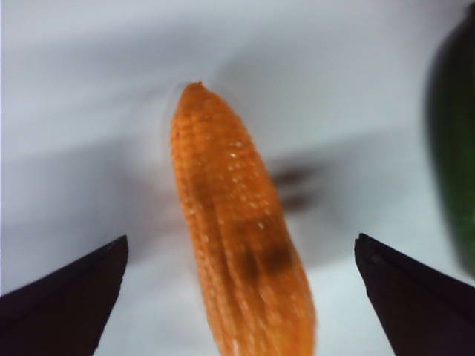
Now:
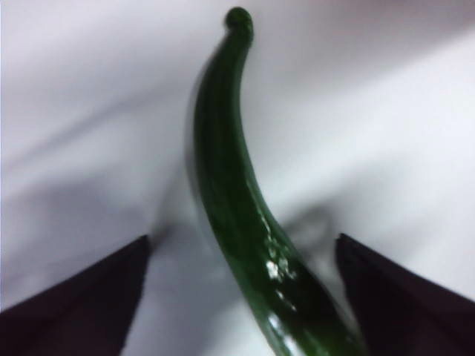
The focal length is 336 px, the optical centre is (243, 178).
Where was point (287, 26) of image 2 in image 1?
out of view
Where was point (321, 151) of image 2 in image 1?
out of view
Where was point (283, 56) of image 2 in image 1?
out of view
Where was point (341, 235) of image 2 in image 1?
on the gripper
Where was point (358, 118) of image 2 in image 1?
out of view
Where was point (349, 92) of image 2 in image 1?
out of view
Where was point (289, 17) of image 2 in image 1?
out of view
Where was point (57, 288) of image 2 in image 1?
on the gripper
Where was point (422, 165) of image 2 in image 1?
out of view
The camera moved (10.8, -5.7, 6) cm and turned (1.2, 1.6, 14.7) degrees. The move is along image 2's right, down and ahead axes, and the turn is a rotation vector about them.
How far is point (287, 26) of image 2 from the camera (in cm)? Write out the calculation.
Same point in image 1: out of view, so can't triangulate
Estimated depth: about 13.9 cm
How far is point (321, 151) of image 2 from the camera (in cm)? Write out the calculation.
Same point in image 1: out of view, so can't triangulate
Estimated depth: about 13.7 cm
